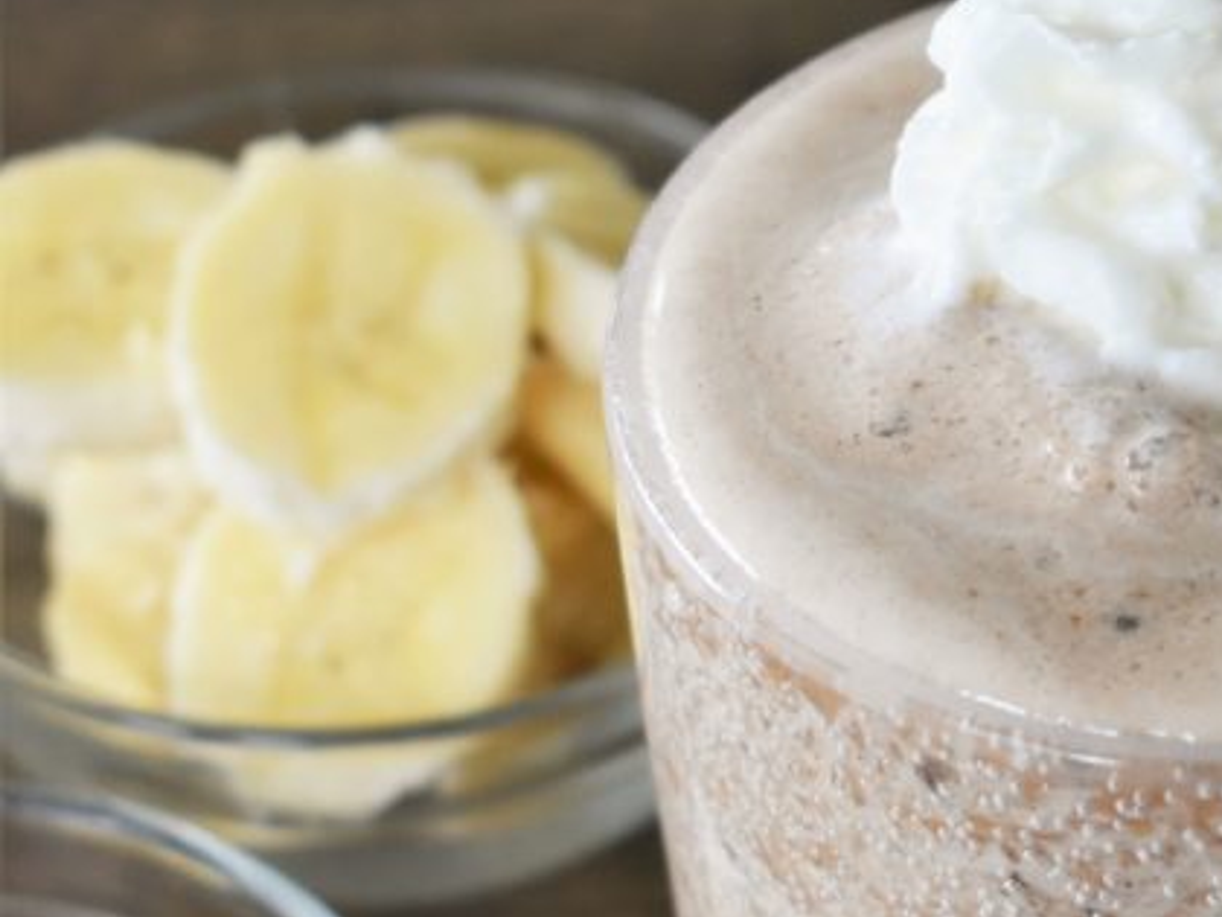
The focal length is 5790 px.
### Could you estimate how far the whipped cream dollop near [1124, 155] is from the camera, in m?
Approximately 0.402 m

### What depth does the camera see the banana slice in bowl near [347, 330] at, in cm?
Approximately 52.3 cm

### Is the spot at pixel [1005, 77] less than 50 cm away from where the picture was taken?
Yes

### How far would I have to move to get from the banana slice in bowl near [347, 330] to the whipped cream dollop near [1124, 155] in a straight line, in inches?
Approximately 5.4 in

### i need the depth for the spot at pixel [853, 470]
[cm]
Approximately 40.1 cm

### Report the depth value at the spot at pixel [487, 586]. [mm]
Approximately 518 mm

